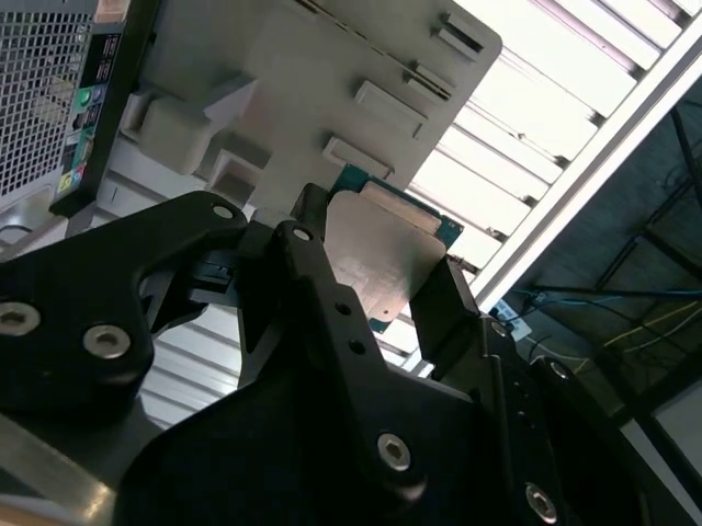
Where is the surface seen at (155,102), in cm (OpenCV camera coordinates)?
(-9.1, -7.4, 20.1)

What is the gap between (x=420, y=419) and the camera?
0.078m

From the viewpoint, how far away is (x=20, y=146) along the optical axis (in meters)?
0.253

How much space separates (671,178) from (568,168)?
3.633ft

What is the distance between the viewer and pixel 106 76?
1.012 ft

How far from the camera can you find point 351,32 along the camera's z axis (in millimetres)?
301

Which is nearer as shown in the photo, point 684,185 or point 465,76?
point 465,76

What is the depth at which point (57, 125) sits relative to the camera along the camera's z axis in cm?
27.9

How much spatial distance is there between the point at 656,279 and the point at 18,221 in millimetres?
1556

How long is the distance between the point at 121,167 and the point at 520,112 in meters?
0.330

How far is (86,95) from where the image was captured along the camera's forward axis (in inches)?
11.63

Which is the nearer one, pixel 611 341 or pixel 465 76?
pixel 465 76

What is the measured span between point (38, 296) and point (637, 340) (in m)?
1.729

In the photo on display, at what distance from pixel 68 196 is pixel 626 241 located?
1.408 m

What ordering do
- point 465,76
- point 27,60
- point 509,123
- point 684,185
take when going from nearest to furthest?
point 27,60, point 465,76, point 509,123, point 684,185

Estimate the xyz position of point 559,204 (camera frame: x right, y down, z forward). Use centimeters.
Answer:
(18.1, -4.9, 37.1)

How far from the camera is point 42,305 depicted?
6.2 cm

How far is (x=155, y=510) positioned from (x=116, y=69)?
1.127ft

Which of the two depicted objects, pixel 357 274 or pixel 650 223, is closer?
pixel 357 274

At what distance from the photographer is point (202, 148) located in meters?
0.213

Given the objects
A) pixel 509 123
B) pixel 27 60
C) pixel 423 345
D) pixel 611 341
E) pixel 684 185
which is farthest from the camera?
pixel 611 341

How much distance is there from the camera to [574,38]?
31.2 cm

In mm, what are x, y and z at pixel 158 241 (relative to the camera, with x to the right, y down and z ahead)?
(-38, -4, 86)
